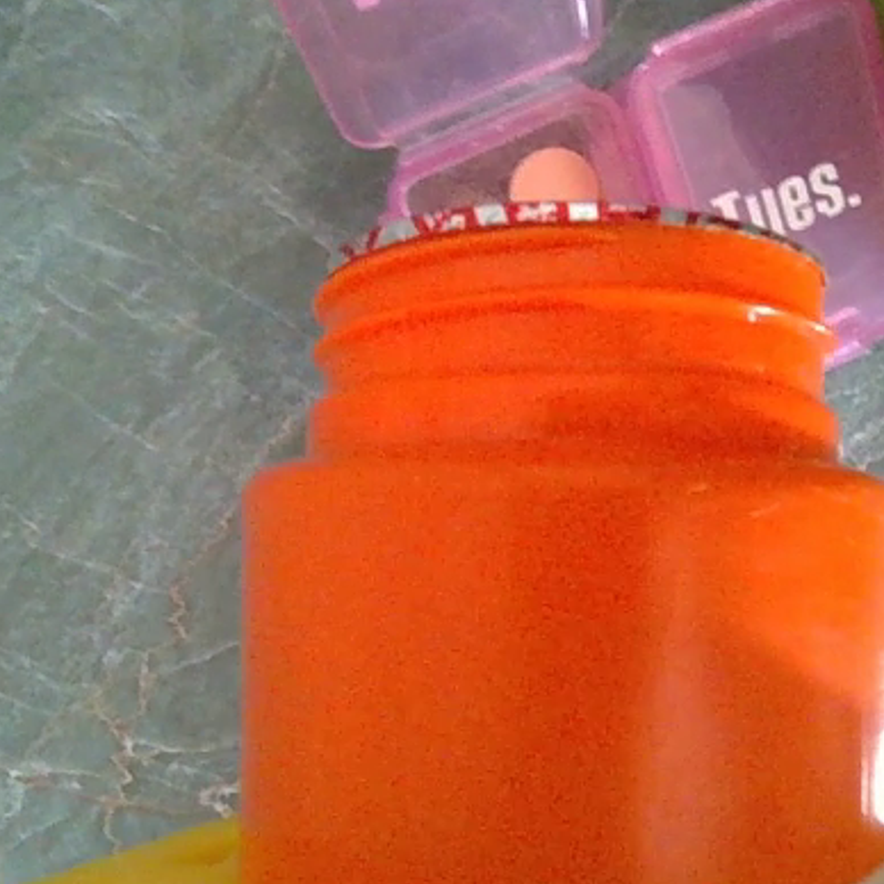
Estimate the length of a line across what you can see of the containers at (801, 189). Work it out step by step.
Real span ≈ 4.1 cm
Opposite edges: (730, 11), (866, 350)
Span in pixels = √((866 - 730)² + (350 - 11)²) = 365 px
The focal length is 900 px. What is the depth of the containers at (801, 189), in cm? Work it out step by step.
Depth = focal length · real span / span in pixels = 900 · 4.1 / 365 = 10.1 cm
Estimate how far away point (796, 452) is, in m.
0.064
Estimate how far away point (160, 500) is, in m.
0.125
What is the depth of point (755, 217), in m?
0.099
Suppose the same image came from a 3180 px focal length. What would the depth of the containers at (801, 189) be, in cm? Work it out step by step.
Depth = focal length · real span / span in pixels = 3180 · 4.1 / 365 = 35.7 cm
